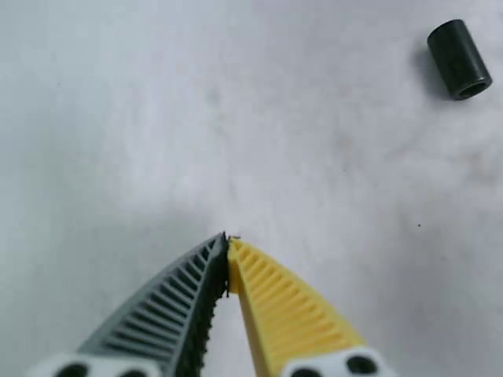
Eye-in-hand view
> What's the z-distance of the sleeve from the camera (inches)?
6.6 inches
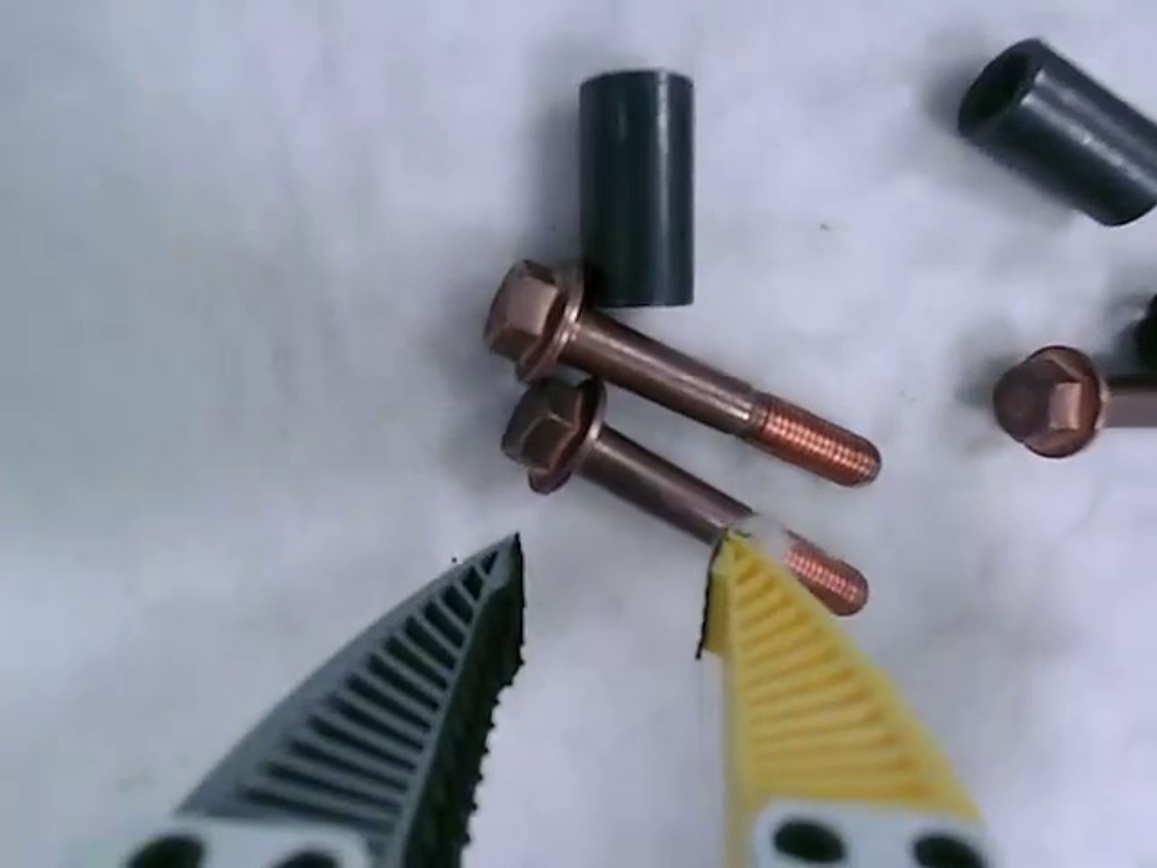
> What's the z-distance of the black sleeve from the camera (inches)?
5.0 inches
